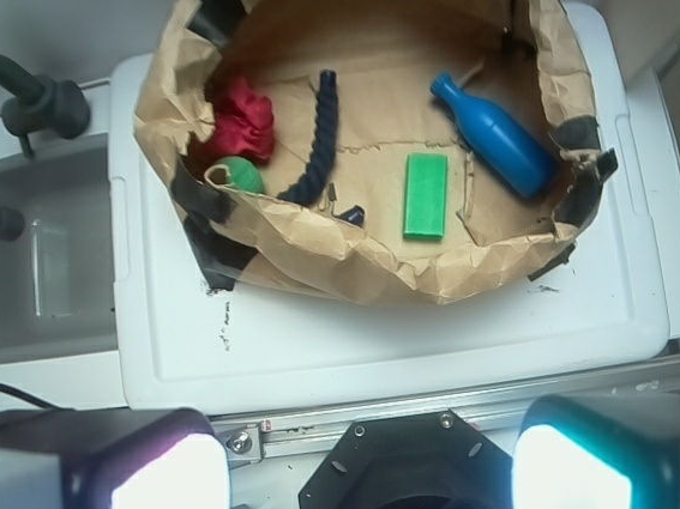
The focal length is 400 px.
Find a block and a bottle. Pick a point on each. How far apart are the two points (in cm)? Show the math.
Block: at (426, 195), depth ≈ 28.7 cm
Bottle: at (498, 134), depth ≈ 27.0 cm
Offset in the image plane ≈ 6.2 cm
Depth offset = 28.7 - 27.0 = 1.7 cm
Straight-line distance = √(offset in the image plane² + depth offset²) = √(6.2² + 1.7²) = 6.4 cm
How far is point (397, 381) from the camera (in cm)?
28.9
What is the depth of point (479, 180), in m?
0.294
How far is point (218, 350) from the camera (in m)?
0.294
